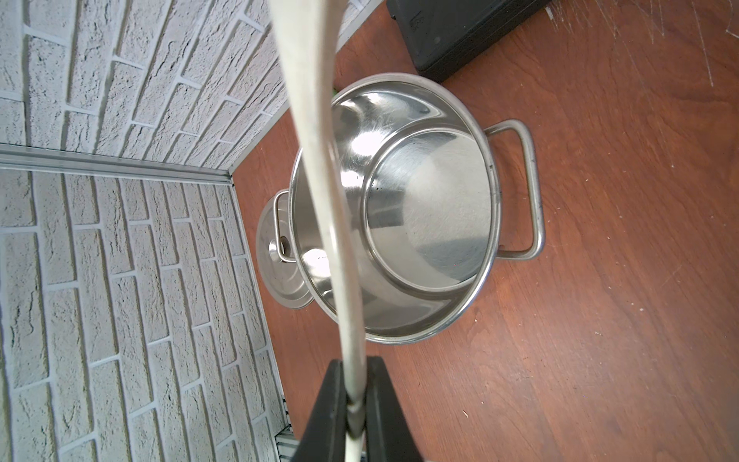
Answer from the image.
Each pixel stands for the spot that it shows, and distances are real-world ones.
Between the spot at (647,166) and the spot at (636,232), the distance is 6 centimetres.
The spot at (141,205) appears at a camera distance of 66 centimetres.
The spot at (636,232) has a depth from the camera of 27 centimetres.
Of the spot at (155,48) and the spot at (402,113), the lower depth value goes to the spot at (402,113).
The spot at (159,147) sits 63 centimetres from the camera.
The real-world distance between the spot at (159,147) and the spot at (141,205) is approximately 15 centimetres.
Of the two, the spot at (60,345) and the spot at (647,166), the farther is the spot at (60,345).
